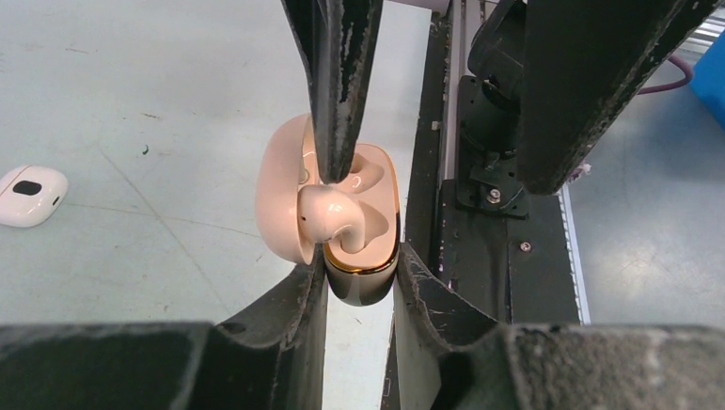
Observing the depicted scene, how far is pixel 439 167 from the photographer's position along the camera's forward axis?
423 millimetres

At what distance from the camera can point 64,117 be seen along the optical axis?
15.52 inches

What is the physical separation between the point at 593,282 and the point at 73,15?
25.20 inches

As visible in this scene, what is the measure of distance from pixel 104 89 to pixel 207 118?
11.4 centimetres

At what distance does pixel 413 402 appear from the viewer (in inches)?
3.25

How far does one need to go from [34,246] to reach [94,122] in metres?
0.137

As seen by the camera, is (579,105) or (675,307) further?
(675,307)

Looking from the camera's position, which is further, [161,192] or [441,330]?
[161,192]

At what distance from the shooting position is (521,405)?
0.116ft

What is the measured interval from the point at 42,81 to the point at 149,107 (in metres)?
0.115

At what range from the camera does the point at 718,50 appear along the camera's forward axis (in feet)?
1.645

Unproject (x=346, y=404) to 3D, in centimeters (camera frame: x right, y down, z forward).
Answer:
(-1.1, 13.7, 27.7)

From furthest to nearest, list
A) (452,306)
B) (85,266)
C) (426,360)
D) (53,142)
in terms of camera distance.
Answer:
(53,142)
(85,266)
(452,306)
(426,360)

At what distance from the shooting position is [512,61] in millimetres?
319

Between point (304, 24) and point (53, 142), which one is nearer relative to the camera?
point (304, 24)

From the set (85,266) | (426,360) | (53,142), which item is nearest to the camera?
(426,360)

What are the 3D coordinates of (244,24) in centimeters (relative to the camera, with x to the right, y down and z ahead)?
(-15.1, -23.0, 51.5)

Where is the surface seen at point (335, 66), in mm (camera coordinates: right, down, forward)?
(-5, -27, 78)

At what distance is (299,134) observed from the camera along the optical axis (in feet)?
0.381

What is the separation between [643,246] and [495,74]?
8.76 inches

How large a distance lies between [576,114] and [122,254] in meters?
0.334

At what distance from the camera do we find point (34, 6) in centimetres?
48.9

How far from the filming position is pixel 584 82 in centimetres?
9.5
